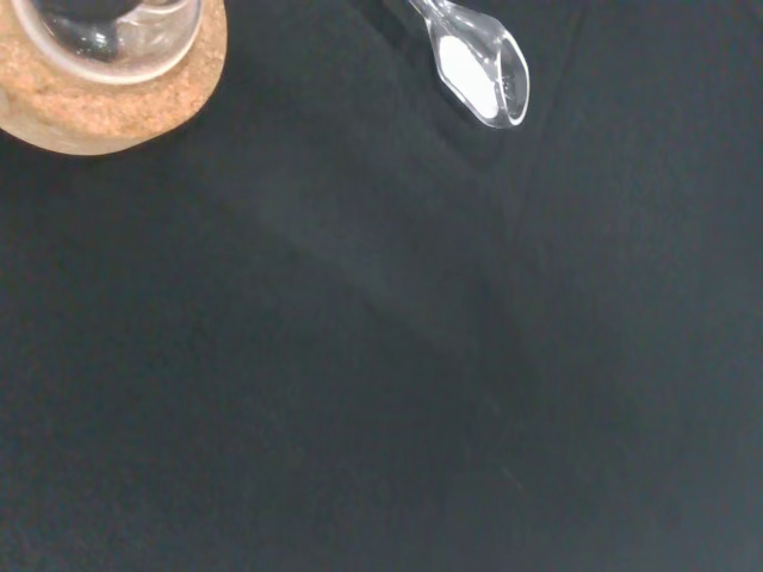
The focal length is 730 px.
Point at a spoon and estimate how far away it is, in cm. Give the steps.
Position in the image: (478, 56)
Edge pixels: (438, 73), (516, 41)
Apparent size = √((516 − 438)² + (73 − 41)²) = 84 px
True size ≈ 3.8 cm
Depth = focal length × true size ÷ apparent size = 730 × 3.8 ÷ 84 = 33.0 cm
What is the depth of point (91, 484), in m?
0.224
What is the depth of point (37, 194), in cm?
21.6
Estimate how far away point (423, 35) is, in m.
0.329
